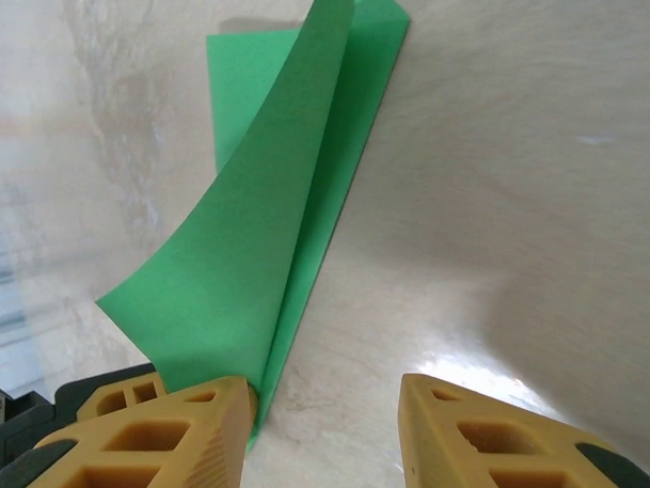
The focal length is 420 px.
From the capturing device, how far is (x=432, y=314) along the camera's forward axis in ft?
0.35

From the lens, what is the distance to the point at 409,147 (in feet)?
0.33

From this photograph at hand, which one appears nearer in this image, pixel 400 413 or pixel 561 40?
pixel 561 40

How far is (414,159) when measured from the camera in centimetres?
10.0

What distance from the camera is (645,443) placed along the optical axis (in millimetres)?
80

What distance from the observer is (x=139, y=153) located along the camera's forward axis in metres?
0.21

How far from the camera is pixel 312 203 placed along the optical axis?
126mm

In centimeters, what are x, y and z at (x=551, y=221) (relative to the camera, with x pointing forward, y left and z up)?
(8.2, -4.4, 0.4)

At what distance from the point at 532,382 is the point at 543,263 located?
0.03 m

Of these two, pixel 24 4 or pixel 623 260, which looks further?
pixel 24 4

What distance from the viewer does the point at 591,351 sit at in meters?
0.08

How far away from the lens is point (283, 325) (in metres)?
0.15

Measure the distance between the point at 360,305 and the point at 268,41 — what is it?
83 mm

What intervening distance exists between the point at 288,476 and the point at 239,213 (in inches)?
5.19

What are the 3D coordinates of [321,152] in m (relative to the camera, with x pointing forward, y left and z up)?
(0.119, 0.001, 0.026)

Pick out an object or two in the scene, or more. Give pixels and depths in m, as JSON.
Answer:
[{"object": "green paper", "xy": [260, 233], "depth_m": 0.110}]

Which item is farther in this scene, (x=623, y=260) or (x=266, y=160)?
(x=266, y=160)

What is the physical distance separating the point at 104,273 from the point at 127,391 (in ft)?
0.52
